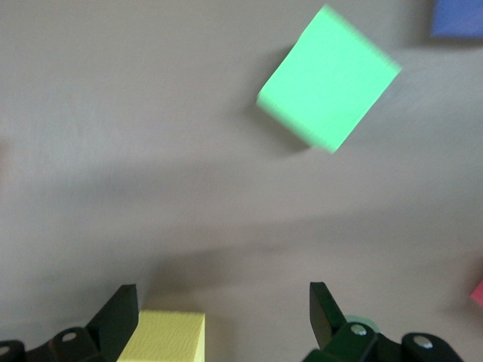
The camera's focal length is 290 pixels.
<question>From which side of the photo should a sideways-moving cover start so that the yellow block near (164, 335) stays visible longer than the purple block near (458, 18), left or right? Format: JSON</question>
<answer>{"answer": "right"}</answer>
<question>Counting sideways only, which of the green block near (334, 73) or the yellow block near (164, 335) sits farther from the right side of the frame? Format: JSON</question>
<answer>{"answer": "the yellow block"}</answer>
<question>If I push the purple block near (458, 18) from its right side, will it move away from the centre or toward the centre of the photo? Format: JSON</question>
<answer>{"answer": "toward the centre"}</answer>
